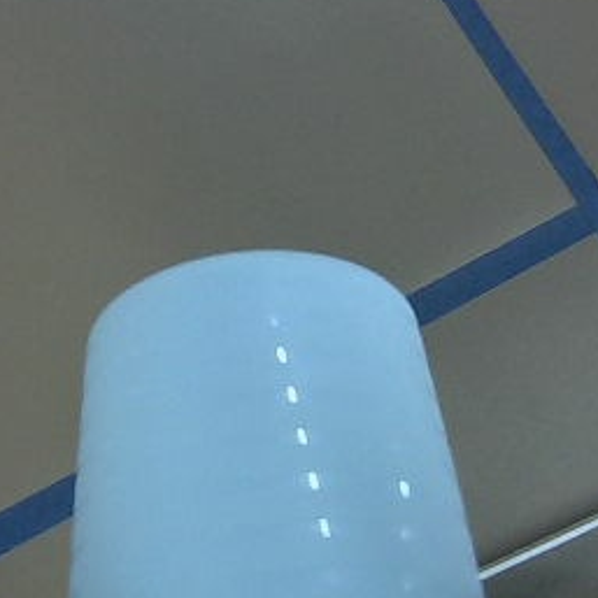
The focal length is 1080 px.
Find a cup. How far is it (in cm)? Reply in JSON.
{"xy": [273, 531], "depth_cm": 13.9}
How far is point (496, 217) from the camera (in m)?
0.32
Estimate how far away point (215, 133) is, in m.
0.32
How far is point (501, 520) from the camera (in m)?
0.30
